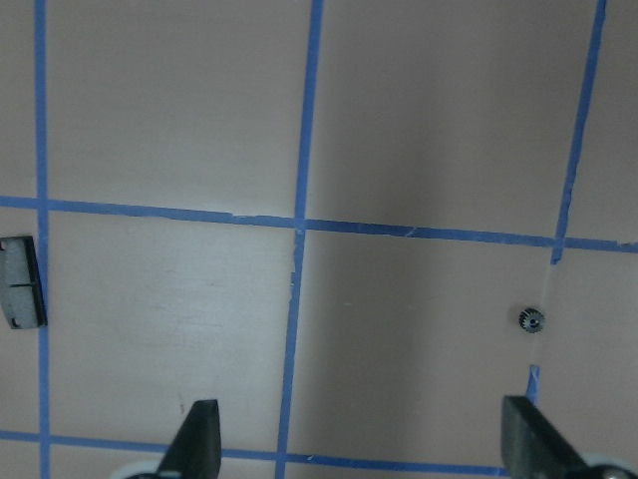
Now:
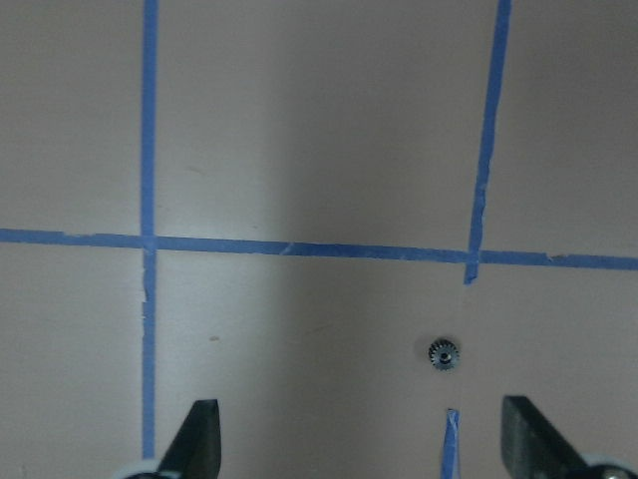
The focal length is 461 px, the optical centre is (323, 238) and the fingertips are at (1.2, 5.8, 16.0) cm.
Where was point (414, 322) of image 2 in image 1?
[508, 294]
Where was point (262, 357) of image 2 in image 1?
[385, 320]
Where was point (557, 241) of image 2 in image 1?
[627, 232]
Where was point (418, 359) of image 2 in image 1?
[510, 323]
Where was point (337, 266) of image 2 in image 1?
[450, 247]
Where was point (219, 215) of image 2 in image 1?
[359, 203]
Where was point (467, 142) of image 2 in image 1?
[560, 150]
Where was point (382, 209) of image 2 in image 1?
[489, 202]
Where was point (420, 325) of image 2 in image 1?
[513, 297]
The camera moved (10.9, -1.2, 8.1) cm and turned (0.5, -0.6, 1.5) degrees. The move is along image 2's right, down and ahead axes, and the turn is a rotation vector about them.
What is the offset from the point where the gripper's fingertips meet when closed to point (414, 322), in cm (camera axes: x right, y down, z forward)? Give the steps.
In image 1: (508, 294)
Lens distortion: small
Corrected for the turn = (508, 294) rotated by (-0.5, 0.6, -1.5) degrees = (515, 293)
Shift in x = 515 - 414 = 101 px
Pixels from centre = 515 - 323 = 192 px
Depth = (focal length * move right - pixels from centre * move ahead) / shift = (461 * 10.9 - 192 * 8.1) / 101 = (5024.9 - 1555.2) / 101 = 3469.7 / 101 = 34.4 cm
Right of the camera = (x - centre x) * depth / focal length = (414 - 323) * 34.4 / 461 = 6.8 cm
Down from the camera = (y - centre y) * depth / focal length = (322 - 238) * 34.4 / 461 = 6.3 cm
From the fingertips = (right, down, depth) - fingertips = (6.8, 6.3, 34.4) - (1.2, 5.8, 16.0) = (5.6, 0.5, 18.4) cm
Is that point where the fingertips would close? no
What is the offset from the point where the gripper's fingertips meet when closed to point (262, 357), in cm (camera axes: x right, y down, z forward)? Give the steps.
In image 1: (385, 320)
Lens distortion: small
Corrected for the turn = (385, 320) rotated by (-0.5, 0.6, -1.5) degrees = (392, 323)
Shift in x = 392 - 262 = 130 px
Pixels from centre = 392 - 323 = 69 px
Depth = (focal length * move right - pixels from centre * move ahead) / shift = (461 * 10.9 - 69 * 8.1) / 130 = (5024.9 - 558.9) / 130 = 4466 / 130 = 34.4 cm
Right of the camera = (x - centre x) * depth / focal length = (262 - 323) * 34.4 / 461 = -4.6 cm
Down from the camera = (y - centre y) * depth / focal length = (357 - 238) * 34.4 / 461 = 8.9 cm
From the fingertips = (right, down, depth) - fingertips = (-4.6, 8.9, 34.4) - (1.2, 5.8, 16.0) = (-5.8, 3.1, 18.4) cm
Is that point where the fingertips would close? no
